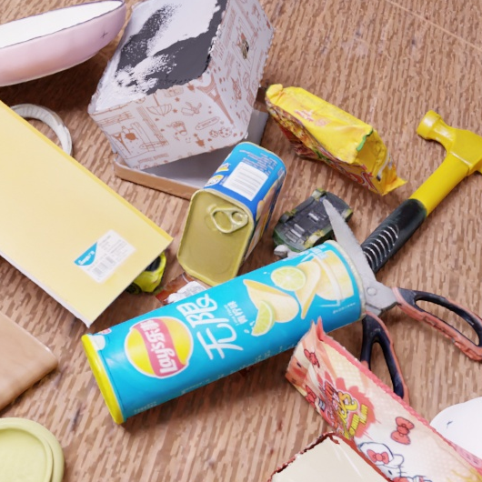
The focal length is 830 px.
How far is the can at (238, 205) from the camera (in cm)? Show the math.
Opposite edges: (267, 149), (188, 276)
True size across the line of sight ≈ 13.0 cm
Size in the image = √((267 - 188)² + (276 - 149)²) = 150 px
Depth = focal length × true size / size in the image = 830 × 13.0 / 150 = 71.9 cm
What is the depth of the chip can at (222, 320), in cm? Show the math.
Opposite edges: (96, 381), (353, 272)
True size across the line of sight ≈ 21.5 cm
Size in the image = √((353 - 96)² + (381 - 272)²) = 279 px
Depth = focal length × true size / size in the image = 830 × 21.5 / 279 = 64.0 cm
